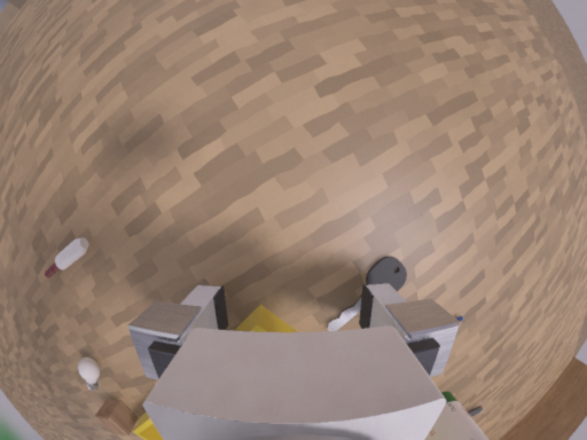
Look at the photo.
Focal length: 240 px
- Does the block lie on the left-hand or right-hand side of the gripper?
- left
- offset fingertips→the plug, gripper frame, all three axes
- 0.147 meters to the left / 0.022 meters up / 0.008 meters back
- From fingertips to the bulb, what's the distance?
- 0.181 meters
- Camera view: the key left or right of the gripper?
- right
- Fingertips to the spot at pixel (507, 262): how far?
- 0.173 meters
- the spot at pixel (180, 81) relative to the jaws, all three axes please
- 0.063 meters to the left / 0.122 meters up / 0.006 meters forward
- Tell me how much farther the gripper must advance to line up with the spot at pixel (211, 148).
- 0.008 meters
